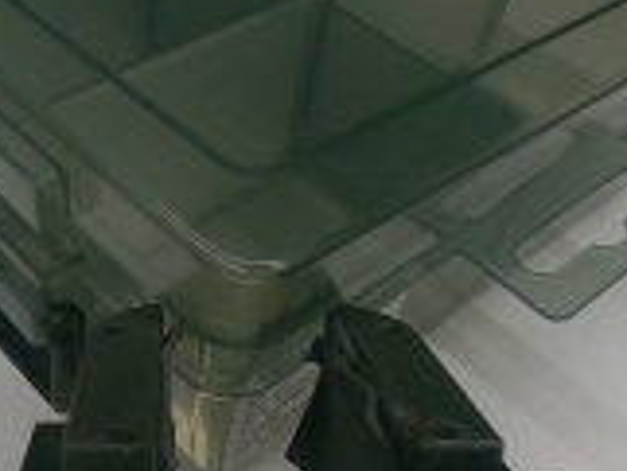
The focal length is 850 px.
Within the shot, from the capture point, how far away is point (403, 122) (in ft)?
0.354

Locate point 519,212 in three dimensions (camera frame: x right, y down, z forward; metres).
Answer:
(0.025, -0.003, 0.110)

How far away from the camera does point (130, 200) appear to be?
8.9cm

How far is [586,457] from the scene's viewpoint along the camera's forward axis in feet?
0.494

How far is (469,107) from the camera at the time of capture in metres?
0.115

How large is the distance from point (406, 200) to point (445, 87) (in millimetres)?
26

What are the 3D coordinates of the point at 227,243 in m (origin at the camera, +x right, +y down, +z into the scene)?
(-0.009, 0.001, 0.086)

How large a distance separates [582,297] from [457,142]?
2.4 cm

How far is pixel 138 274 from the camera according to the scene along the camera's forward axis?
0.302ft

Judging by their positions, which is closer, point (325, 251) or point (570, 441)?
point (325, 251)

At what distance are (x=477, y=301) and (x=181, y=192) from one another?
93mm

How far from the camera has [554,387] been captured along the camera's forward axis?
0.525 feet

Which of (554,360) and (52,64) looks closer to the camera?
(52,64)

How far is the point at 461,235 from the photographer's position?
0.108 meters

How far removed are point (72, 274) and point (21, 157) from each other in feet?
0.048

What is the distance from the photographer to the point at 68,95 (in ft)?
0.328
